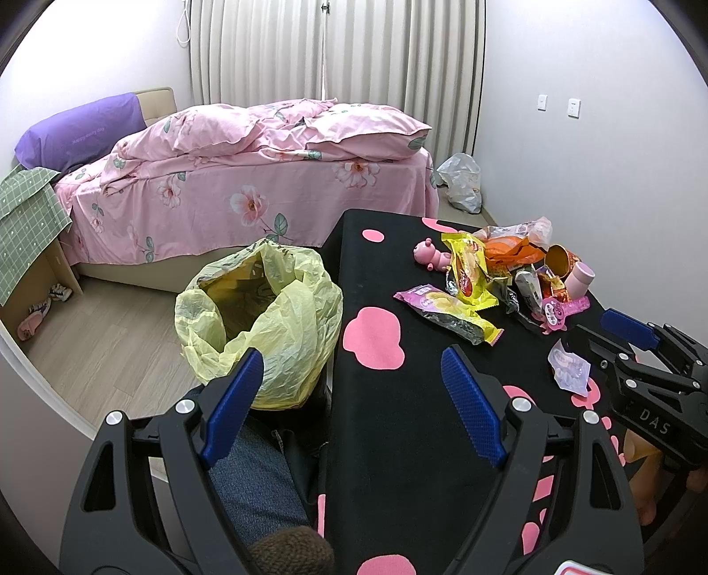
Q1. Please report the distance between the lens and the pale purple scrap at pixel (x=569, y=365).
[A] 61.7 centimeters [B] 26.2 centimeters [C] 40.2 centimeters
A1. B

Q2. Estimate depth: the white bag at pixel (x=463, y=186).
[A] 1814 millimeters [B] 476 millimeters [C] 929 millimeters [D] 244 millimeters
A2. A

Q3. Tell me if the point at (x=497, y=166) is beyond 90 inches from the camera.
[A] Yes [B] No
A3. B

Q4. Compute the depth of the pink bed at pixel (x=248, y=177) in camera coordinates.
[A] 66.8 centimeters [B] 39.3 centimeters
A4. A

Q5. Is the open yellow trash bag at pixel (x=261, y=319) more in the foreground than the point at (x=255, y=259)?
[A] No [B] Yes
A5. B

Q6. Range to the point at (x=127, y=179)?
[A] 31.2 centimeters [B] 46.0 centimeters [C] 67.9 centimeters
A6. C

